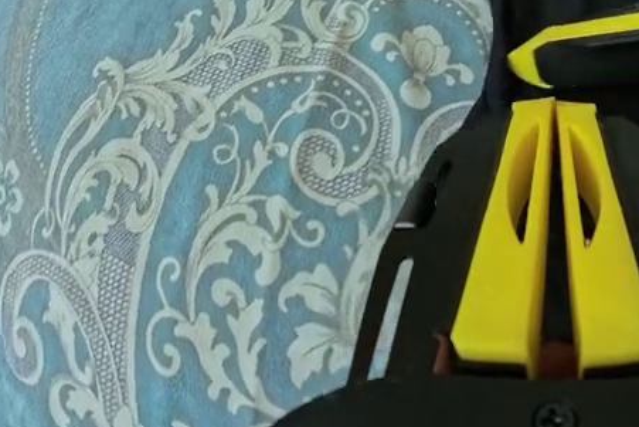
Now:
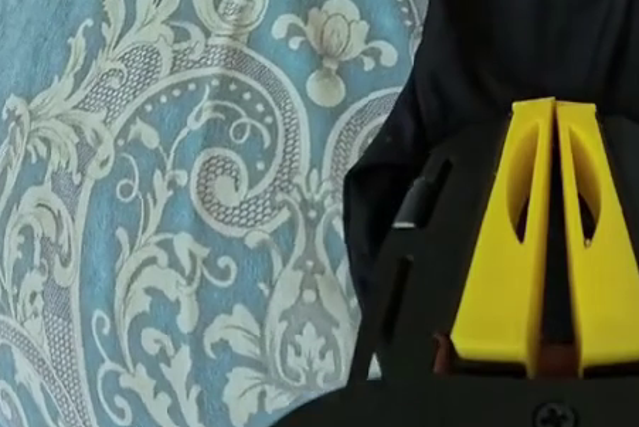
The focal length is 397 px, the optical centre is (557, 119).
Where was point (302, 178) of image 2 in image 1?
[392, 163]
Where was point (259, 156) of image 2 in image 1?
[356, 141]
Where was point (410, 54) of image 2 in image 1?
[482, 77]
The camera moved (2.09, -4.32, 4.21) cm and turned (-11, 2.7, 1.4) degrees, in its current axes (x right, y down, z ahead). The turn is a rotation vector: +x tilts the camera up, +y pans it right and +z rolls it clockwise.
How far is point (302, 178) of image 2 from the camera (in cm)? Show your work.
Same point in image 1: (392, 163)
Lens distortion: too large to triangulate
Estimated depth ~ 17.1 cm
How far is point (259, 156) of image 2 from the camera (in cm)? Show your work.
Same point in image 1: (356, 141)
Lens distortion: too large to triangulate
Estimated depth ~ 16.3 cm
